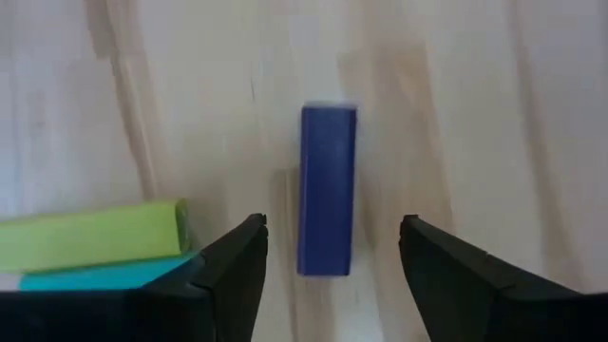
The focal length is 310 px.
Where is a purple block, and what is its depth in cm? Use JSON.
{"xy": [327, 190], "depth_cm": 13.2}
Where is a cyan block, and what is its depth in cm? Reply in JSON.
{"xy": [104, 276], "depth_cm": 13.1}
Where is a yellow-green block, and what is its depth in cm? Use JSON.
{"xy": [90, 236], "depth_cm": 13.1}
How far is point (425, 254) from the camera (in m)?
0.085
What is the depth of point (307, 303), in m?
0.149
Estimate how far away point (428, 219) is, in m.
0.150
